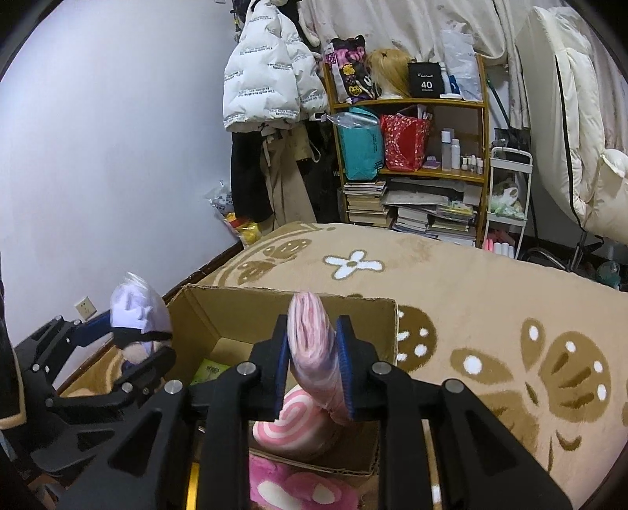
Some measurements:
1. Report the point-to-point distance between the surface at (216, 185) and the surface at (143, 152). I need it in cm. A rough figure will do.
45 cm
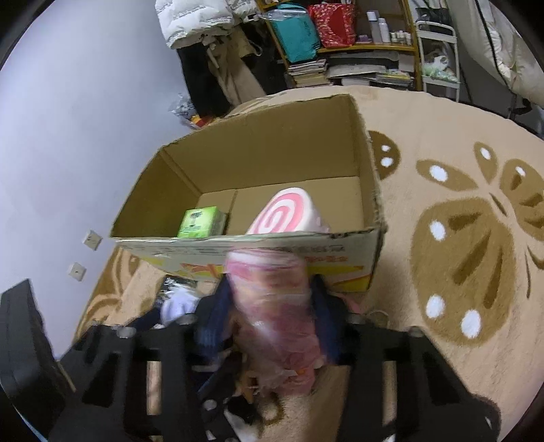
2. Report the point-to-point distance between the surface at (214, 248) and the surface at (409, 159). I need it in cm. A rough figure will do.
26 cm
